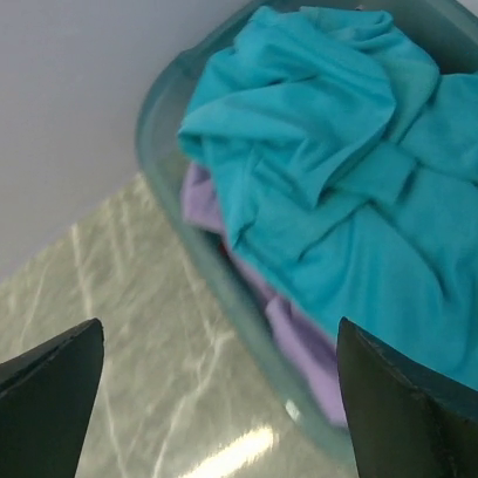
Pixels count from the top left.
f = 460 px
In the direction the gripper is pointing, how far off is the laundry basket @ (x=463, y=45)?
~24.2 centimetres

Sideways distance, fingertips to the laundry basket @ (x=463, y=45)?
right by 16.0 centimetres

